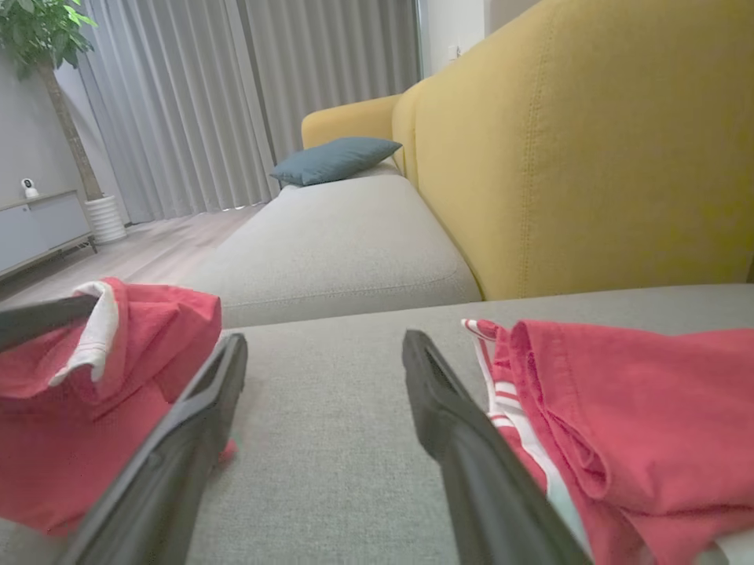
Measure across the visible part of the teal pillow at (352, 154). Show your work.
True size ≈ 55.0 cm
Opposite edges: (277, 179), (395, 141)
Apparent size = √((395 - 277)² + (179 - 141)²) = 124 px
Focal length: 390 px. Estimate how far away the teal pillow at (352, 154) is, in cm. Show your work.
Depth = focal length × true size / apparent size = 390 × 55.0 / 124 = 173.0 cm
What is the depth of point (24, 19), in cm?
253.8
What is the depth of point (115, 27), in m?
3.213
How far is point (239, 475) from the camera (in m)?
0.233
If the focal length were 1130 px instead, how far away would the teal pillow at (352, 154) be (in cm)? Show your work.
Depth = focal length × true size / apparent size = 1130 × 55.0 / 124 = 501.2 cm
